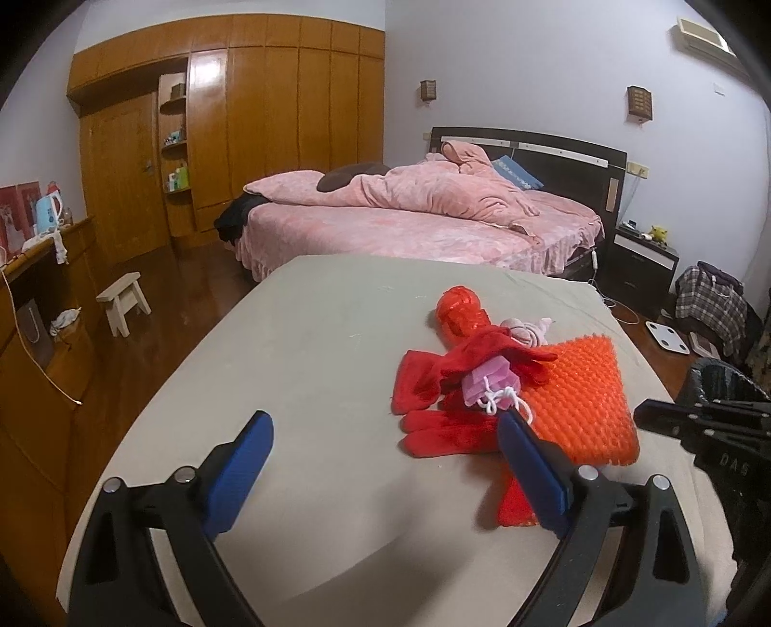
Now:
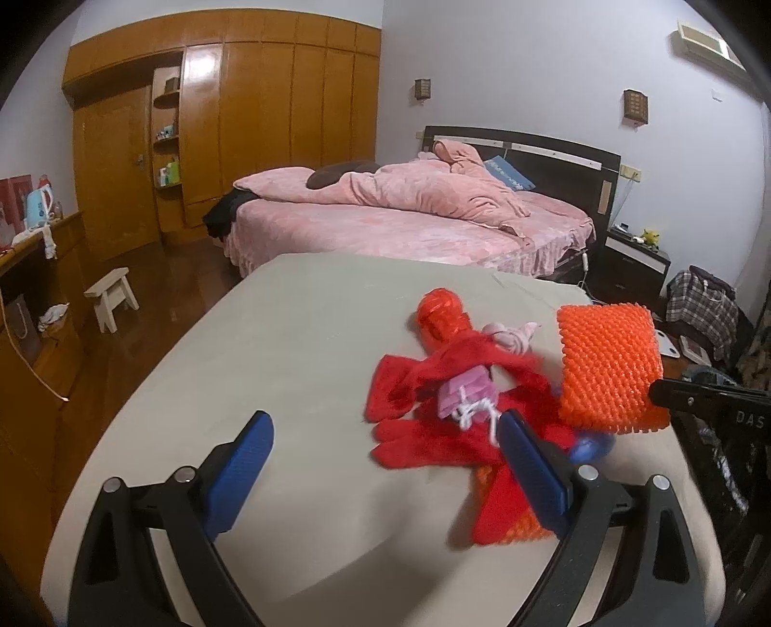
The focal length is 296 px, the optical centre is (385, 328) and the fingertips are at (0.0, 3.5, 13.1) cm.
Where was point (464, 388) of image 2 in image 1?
[487, 378]
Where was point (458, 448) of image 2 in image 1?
[483, 435]
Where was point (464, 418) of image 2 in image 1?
[489, 405]
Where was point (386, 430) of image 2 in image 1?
[413, 421]
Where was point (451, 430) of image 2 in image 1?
[476, 419]
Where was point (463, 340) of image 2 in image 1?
[483, 334]
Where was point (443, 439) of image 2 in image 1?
[468, 427]
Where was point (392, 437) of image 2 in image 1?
[419, 427]
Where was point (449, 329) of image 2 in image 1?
[468, 325]
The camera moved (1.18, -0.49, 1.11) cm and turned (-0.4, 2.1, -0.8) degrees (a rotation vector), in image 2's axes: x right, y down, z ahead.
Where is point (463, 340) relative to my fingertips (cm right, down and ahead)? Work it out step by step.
Match in image 1: (483, 334)
Lens distortion: small
Corrected for the turn = (483, 334) rotated by (0.4, -2.1, 0.8) degrees = (471, 333)
Parallax in x = 471 - 463 = 8 px, too small to triangulate
Depth ≈ 24.0 cm
Right of the camera ≈ 6.5 cm
Down from the camera ≈ 0.9 cm
From the fingertips = (right, down, depth) - fingertips = (6.5, 0.9, 24.0) - (0.0, 3.5, 13.1) = (6.5, -2.6, 10.9) cm
Between the fingers? no
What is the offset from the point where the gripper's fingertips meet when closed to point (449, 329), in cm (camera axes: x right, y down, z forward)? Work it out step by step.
Match in image 1: (468, 325)
Lens distortion: small
Corrected for the turn = (468, 325) rotated by (0.4, -2.1, 0.8) degrees = (456, 324)
Parallax in x = 456 - 449 = 7 px, too small to triangulate
Depth ≈ 27.9 cm
Right of the camera = (x - centre x) × depth / focal length = (449 - 385) × 27.9 / 296 = 6.0 cm
Down from the camera = (y - centre y) × depth / focal length = (329 - 328) × 27.9 / 296 = 0.1 cm
From the fingertips = (right, down, depth) - fingertips = (6.0, 0.1, 27.9) - (0.0, 3.5, 13.1) = (6.0, -3.4, 14.8) cm
Between the fingers? no
